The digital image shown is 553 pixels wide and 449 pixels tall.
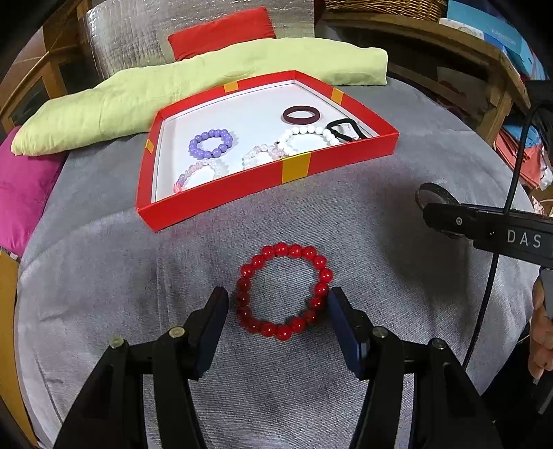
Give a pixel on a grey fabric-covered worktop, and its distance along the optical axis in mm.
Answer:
[380, 180], 179 mm

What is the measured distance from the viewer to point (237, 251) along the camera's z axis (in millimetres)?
149

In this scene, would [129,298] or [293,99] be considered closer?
[129,298]

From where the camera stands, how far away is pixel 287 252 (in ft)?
0.47

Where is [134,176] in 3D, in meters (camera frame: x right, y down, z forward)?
(-0.186, -0.079, 0.224)

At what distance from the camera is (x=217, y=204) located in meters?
0.17

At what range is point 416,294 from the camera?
0.12 m

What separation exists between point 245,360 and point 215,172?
0.17 metres

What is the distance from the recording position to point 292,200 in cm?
17.1

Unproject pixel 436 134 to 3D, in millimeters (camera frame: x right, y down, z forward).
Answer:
(266, -170, 245)

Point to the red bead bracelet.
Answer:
(284,291)

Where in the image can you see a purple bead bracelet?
(211, 142)

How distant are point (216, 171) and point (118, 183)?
0.16m

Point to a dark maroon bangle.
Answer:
[301, 115]

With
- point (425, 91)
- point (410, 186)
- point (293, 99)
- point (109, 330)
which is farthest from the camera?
point (425, 91)

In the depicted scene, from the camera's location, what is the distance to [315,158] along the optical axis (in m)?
0.17

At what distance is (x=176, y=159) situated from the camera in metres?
0.22

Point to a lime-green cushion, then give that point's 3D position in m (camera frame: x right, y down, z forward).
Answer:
(194,83), at (-0.146, -0.273, 0.282)

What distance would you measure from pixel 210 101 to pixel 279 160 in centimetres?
26.1

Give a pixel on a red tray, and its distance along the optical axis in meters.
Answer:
[242, 193], 0.175 meters

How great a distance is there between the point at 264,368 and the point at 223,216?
118 millimetres

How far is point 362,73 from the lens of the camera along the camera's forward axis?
1.085ft

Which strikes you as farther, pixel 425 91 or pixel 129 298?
pixel 425 91
